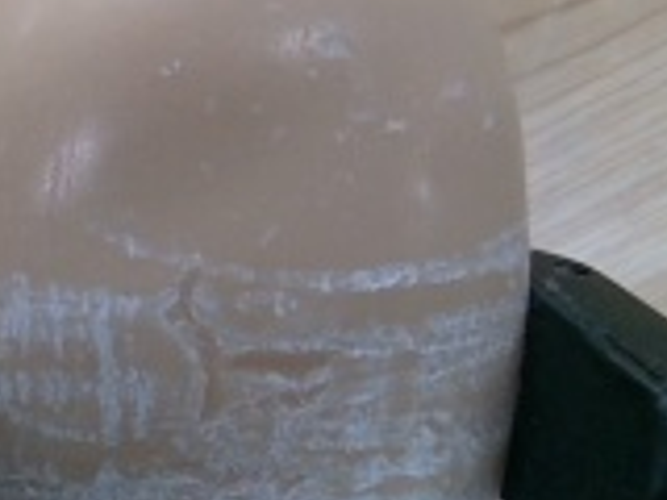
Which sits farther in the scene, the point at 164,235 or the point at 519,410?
the point at 519,410

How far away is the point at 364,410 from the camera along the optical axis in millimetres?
73

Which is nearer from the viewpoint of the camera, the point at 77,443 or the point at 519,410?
the point at 77,443

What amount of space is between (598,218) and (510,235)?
63 mm

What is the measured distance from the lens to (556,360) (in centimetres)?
8.6

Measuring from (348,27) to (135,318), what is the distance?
0.090 feet

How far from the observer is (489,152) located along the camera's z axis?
79 mm

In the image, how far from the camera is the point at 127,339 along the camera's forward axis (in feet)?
0.219

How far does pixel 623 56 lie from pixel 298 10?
75 mm

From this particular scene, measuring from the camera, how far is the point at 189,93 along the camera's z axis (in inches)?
2.59

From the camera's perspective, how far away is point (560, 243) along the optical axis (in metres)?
0.140

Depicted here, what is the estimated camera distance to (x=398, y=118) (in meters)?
0.072

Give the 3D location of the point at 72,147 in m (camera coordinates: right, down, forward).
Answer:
(-0.019, -0.008, 0.064)

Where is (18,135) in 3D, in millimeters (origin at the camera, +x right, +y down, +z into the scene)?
(-23, -9, 65)

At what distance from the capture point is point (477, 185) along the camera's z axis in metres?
0.077

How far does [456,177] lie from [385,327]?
1.3 cm

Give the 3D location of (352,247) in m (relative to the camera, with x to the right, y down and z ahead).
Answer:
(0.001, 0.000, 0.070)

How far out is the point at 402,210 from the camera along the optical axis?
0.072 metres
